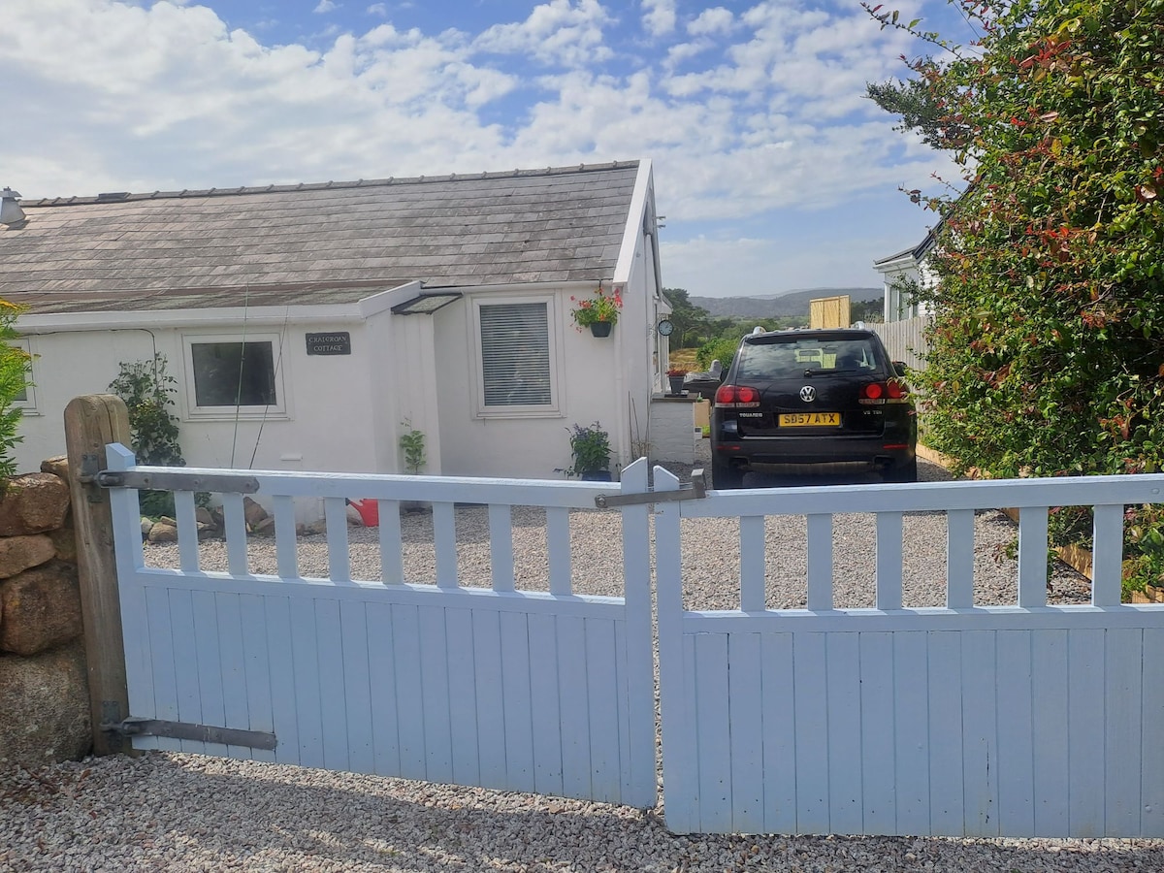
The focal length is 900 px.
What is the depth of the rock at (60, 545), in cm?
370.7
